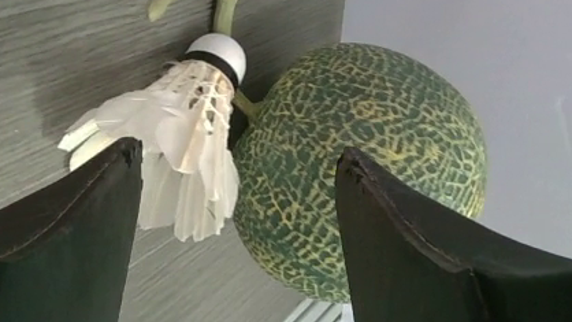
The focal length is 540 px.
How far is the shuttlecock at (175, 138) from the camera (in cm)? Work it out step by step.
Real size: about 5.5 cm
Opposite edges: (143, 89), (227, 218)
Size in the image = sqrt((227 - 143)^2 + (218 - 89)^2) = 154 px
Depth = focal length * real size / size in the image = 540 * 5.5 / 154 = 19.3 cm
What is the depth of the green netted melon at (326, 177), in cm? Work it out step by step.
Real size: about 11.4 cm
Opposite edges: (240, 235), (458, 90)
Size in the image = sqrt((458 - 240)^2 + (235 - 90)^2) = 262 px
Depth = focal length * real size / size in the image = 540 * 11.4 / 262 = 23.5 cm
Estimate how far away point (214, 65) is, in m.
0.22
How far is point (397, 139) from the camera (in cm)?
20.5
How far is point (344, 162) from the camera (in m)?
0.14
